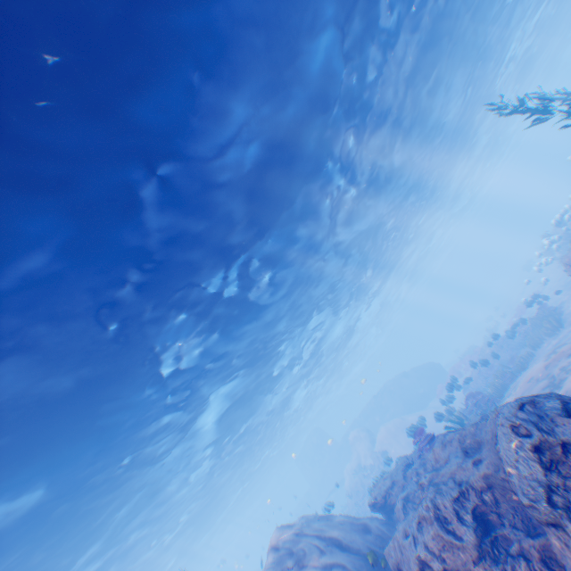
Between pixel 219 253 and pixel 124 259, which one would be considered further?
pixel 219 253

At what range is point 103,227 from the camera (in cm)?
715

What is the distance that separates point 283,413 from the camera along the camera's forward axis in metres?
33.3

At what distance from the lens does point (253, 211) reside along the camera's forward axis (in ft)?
35.8

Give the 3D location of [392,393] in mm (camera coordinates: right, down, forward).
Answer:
(14039, 14274, 37594)

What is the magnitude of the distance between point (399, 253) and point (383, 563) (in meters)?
29.6

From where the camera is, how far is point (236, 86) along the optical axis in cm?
773

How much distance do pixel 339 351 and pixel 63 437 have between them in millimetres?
31839

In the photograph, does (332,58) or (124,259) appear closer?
(124,259)

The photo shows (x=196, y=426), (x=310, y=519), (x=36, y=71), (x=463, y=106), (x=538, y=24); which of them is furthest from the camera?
(x=538, y=24)

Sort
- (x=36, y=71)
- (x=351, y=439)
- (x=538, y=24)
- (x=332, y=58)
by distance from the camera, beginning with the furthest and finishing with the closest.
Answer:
1. (x=351, y=439)
2. (x=538, y=24)
3. (x=332, y=58)
4. (x=36, y=71)

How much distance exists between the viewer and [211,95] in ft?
24.2

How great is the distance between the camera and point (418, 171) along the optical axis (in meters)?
22.5

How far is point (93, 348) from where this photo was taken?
888 centimetres

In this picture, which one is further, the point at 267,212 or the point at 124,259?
the point at 267,212

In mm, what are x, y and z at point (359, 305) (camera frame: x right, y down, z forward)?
(8456, 2279, 32406)

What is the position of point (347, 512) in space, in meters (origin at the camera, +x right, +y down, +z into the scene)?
(5.75, 21.06, 26.48)

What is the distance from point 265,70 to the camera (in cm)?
809

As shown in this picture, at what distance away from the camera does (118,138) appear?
635cm

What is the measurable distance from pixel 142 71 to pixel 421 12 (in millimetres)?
12511

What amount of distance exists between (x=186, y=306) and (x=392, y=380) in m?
35.6

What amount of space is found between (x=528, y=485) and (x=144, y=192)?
989 cm

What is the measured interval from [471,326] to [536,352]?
4416 cm
